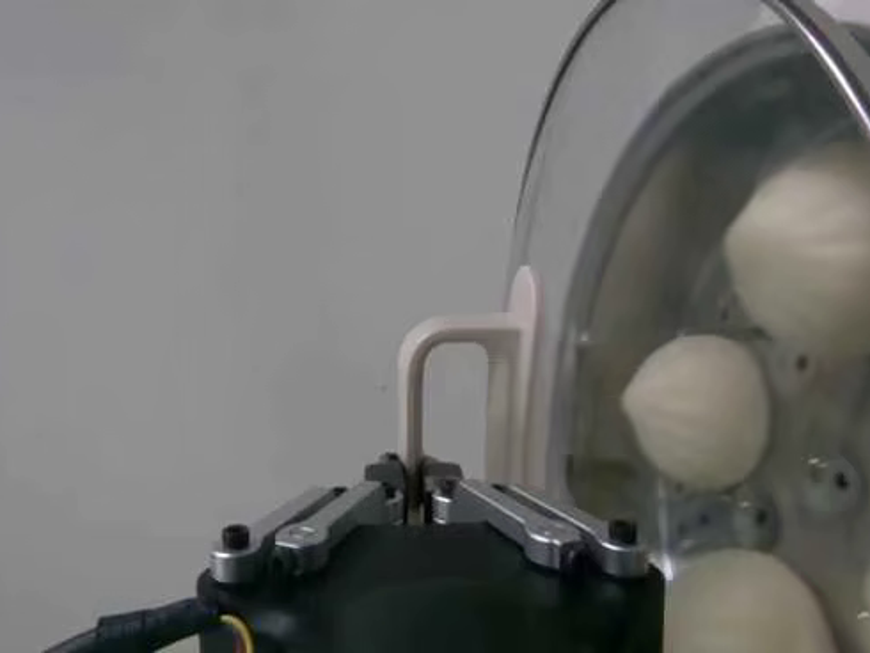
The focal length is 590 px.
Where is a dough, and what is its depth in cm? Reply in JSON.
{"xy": [696, 400], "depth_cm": 26.9}
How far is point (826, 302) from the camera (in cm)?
19.4
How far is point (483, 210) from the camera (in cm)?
53.8
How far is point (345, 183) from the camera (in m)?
0.53
